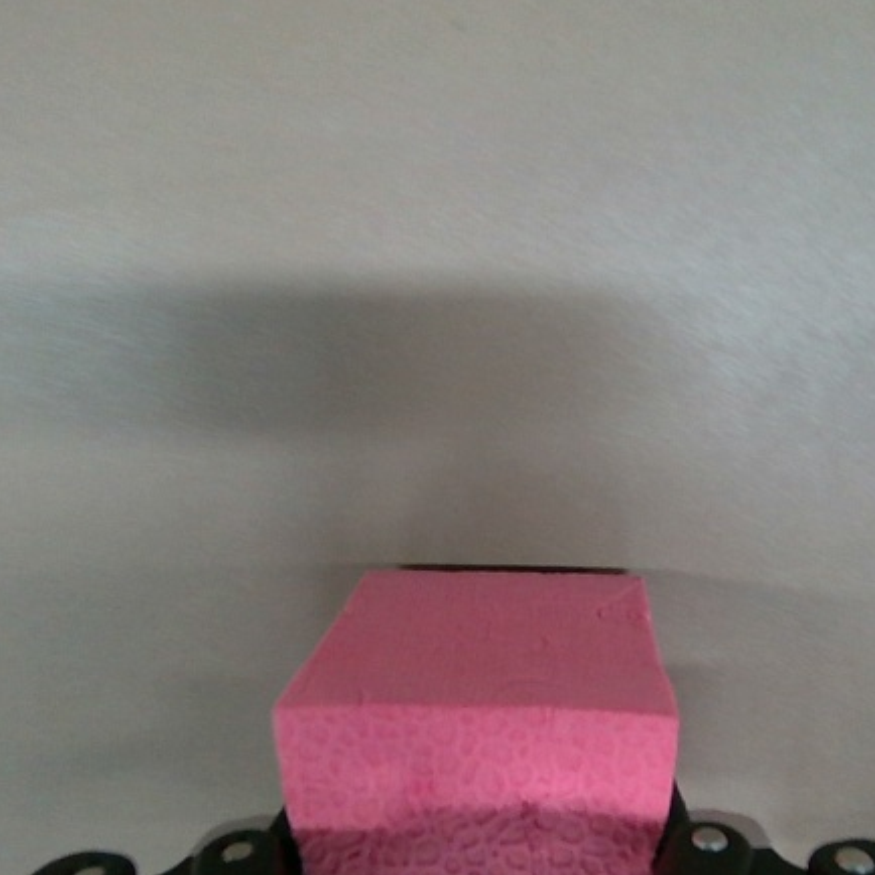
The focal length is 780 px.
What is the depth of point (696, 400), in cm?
16.5
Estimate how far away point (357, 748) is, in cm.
10.9
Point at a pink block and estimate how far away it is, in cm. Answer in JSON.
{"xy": [480, 722], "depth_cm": 10.9}
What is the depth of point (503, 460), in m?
0.168
